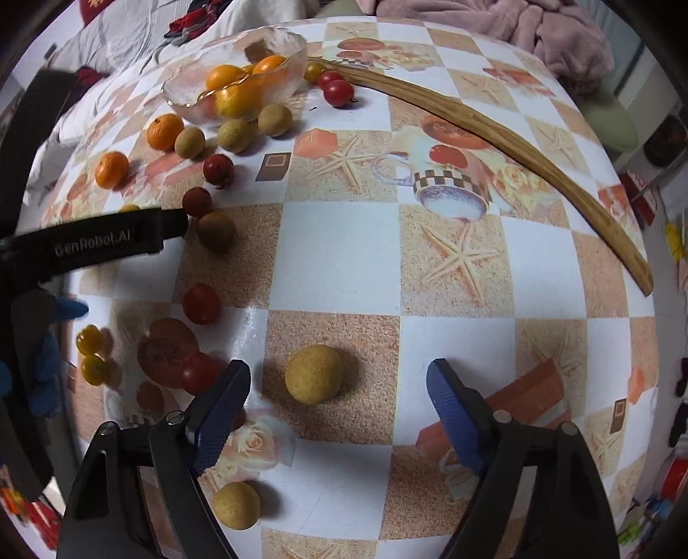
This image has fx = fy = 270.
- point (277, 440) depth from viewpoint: 12 cm
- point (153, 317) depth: 14 cm
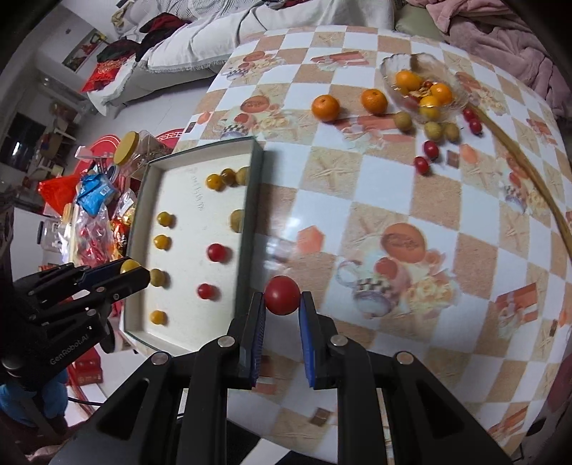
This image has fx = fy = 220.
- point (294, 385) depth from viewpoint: 22 cm
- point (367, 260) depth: 22 cm
